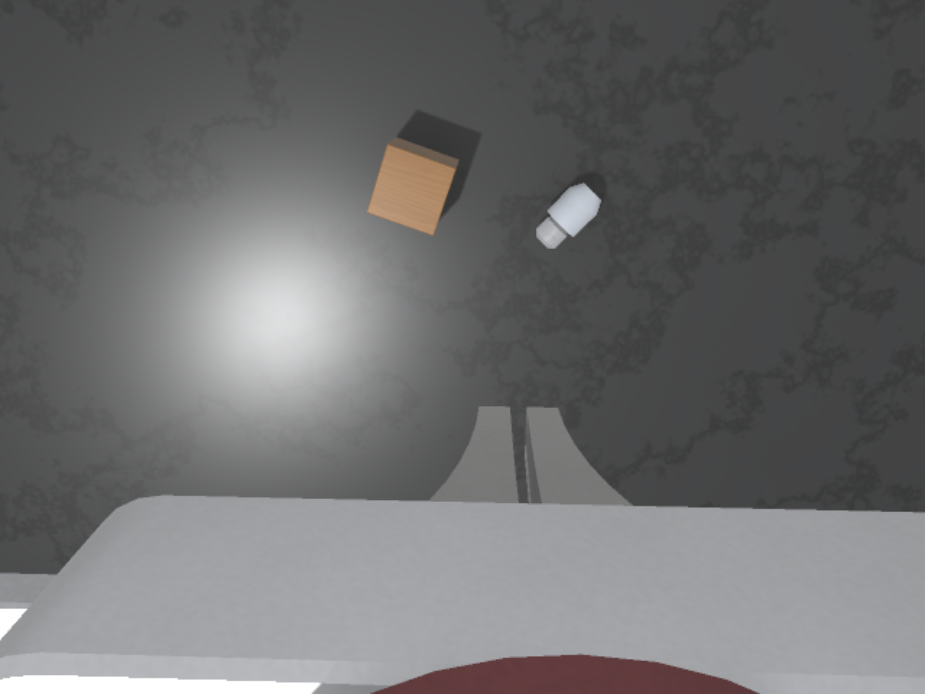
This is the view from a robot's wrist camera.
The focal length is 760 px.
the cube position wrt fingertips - left 4.4 cm, up 1.0 cm and forward 26.7 cm
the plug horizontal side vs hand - right
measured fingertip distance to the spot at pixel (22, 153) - 40.6 cm
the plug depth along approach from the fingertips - 28.4 cm
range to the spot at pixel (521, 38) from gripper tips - 31.3 cm
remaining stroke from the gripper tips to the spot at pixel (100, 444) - 30.9 cm
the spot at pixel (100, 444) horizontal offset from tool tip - left 25.4 cm
